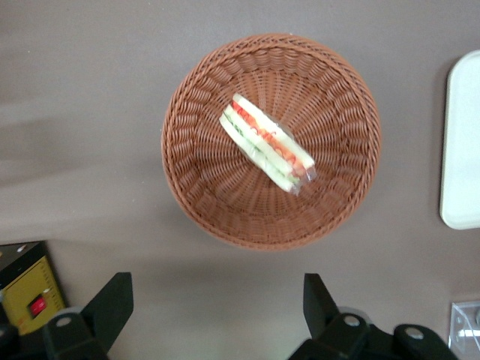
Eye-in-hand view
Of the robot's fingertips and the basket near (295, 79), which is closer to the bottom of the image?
the robot's fingertips
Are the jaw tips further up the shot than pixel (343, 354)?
yes
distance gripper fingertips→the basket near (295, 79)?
32 centimetres
